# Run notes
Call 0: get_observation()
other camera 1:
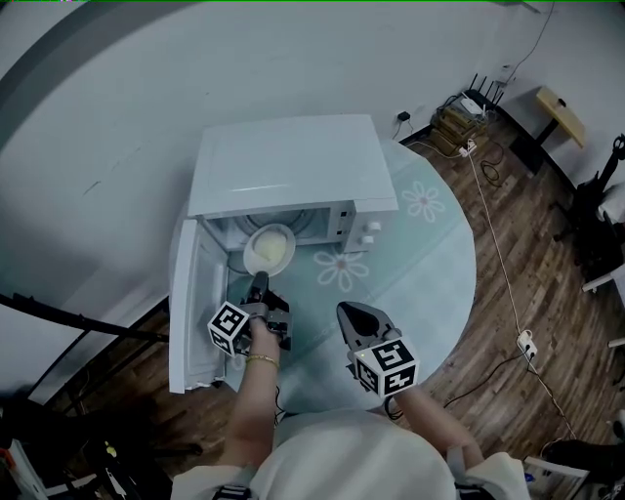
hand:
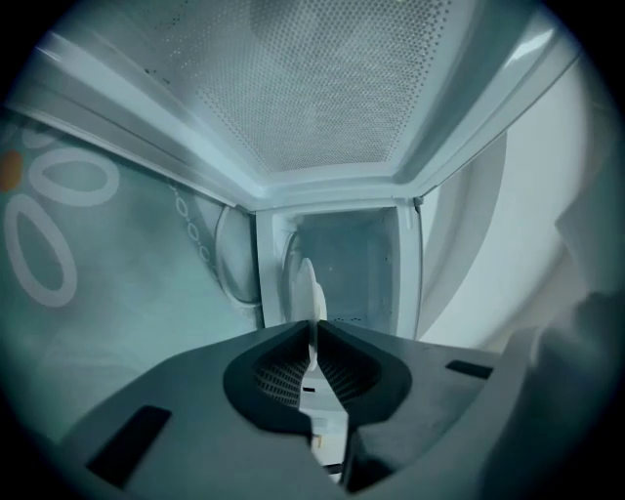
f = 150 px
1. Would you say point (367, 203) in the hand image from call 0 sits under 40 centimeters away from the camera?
Yes
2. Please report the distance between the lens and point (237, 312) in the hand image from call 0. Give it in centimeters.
It's roughly 18.6 centimeters from the lens.
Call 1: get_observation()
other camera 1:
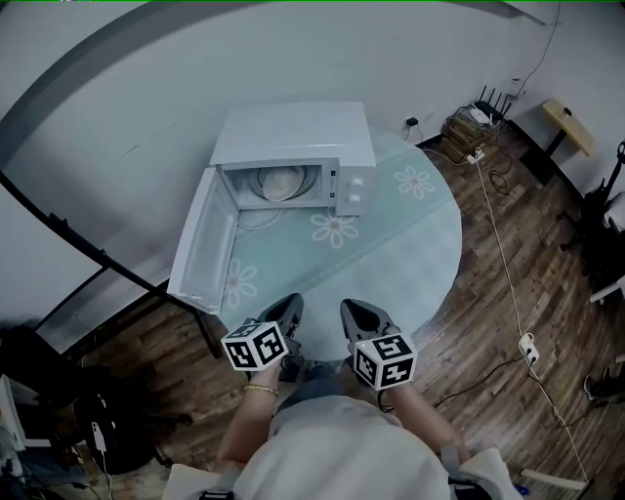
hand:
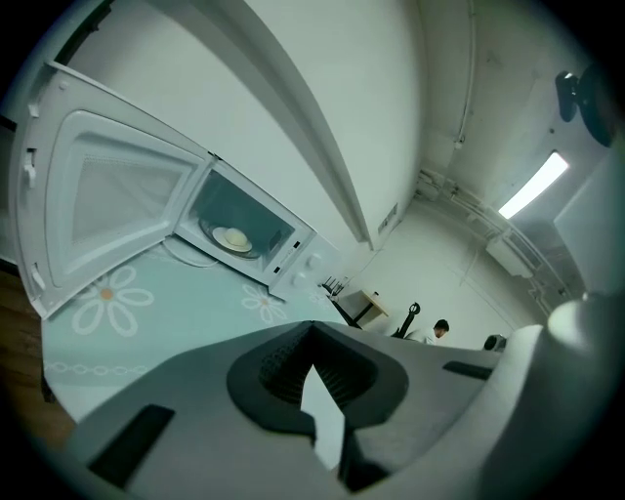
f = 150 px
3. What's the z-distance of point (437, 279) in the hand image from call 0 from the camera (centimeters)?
Maybe 72.4 centimeters.
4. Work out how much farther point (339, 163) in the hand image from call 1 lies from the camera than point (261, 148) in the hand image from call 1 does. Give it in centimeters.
It's 28.9 centimeters deeper.
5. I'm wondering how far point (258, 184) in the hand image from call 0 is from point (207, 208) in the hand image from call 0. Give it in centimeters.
Approximately 6.6 centimeters.
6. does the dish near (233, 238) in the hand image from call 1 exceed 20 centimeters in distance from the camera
Yes
